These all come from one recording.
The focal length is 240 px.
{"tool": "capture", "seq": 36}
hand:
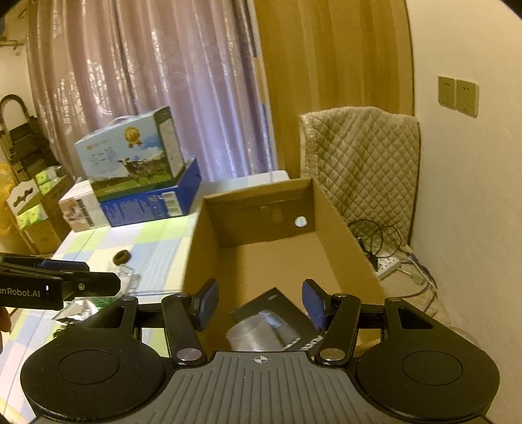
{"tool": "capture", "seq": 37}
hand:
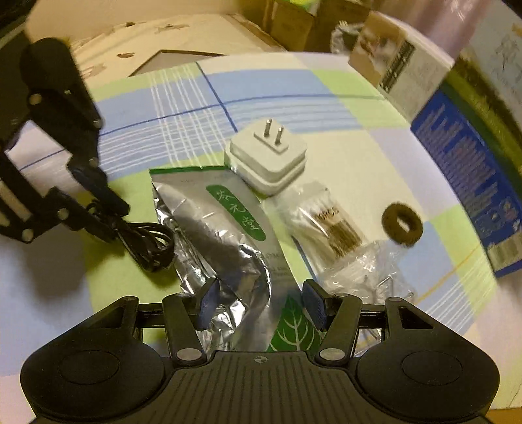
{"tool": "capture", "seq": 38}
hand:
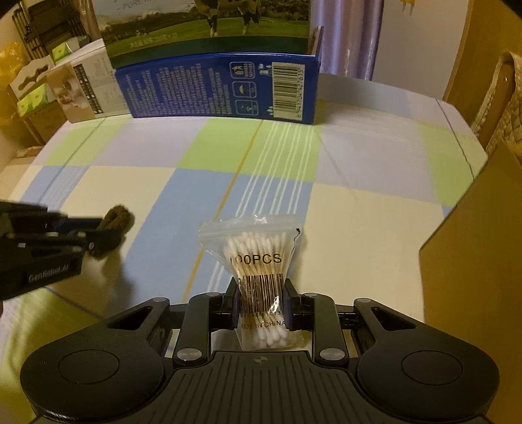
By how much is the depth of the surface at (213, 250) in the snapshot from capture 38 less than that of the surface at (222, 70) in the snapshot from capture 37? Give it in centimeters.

13.9 cm

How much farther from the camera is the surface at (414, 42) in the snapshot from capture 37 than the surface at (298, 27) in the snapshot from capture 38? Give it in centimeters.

5.5 cm

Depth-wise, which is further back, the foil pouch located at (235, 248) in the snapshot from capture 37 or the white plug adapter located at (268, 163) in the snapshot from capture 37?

the white plug adapter

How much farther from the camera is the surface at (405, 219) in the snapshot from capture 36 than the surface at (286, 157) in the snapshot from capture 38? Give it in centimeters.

54.8 cm

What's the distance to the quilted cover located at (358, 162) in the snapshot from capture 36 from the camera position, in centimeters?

70.8 cm

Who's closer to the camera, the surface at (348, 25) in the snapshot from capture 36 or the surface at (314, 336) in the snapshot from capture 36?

the surface at (314, 336) in the snapshot from capture 36

